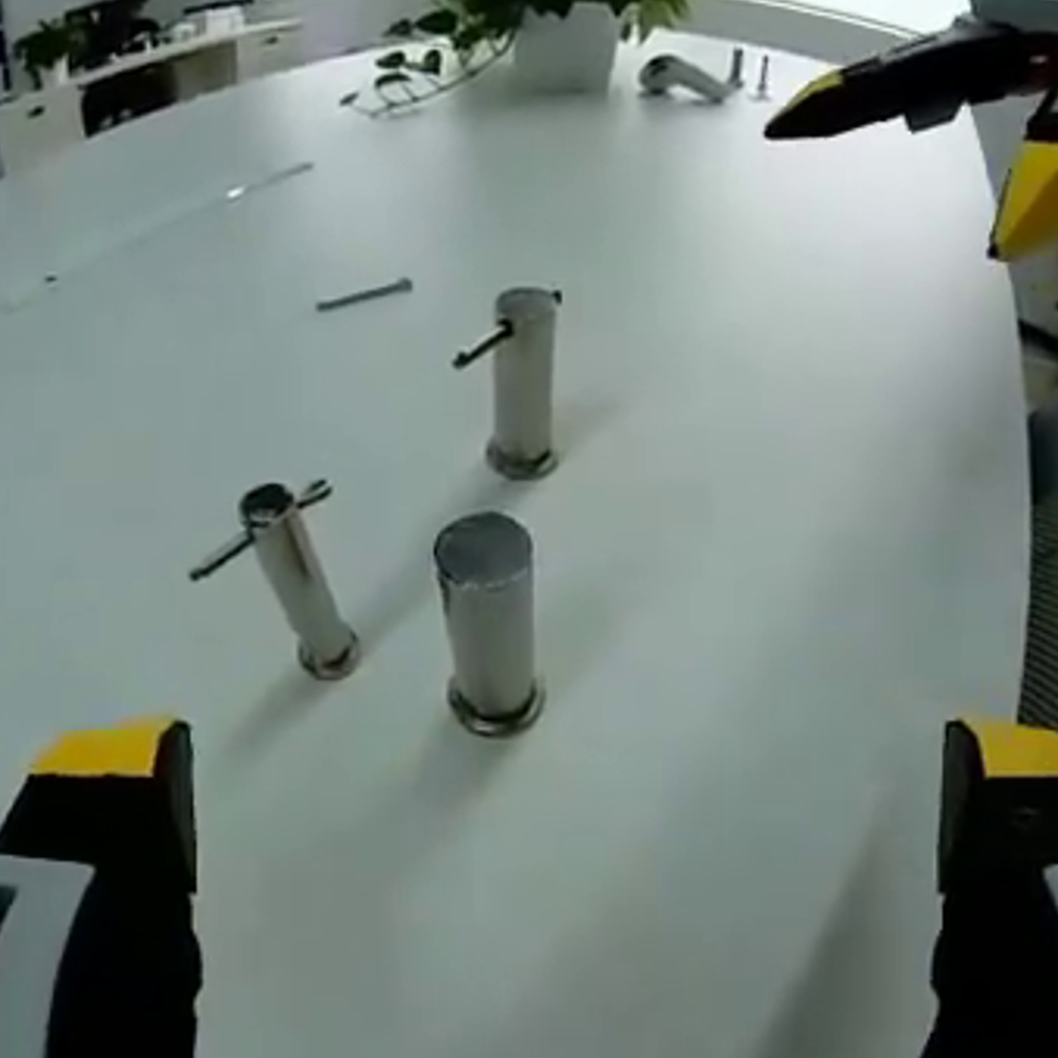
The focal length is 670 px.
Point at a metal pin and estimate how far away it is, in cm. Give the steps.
Position in the image: (488, 547)
Edge pixels: (446, 628), (533, 620)
Size in pixels = √((533 - 446)² + (628 - 620)²) = 87 px
Actual size ≈ 1.8 cm
Distance = focal length × actual size / size in pixels = 670 × 1.8 / 87 = 13.9 cm
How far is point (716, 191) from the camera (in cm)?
48.5
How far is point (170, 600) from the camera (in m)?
0.186
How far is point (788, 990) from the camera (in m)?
0.108
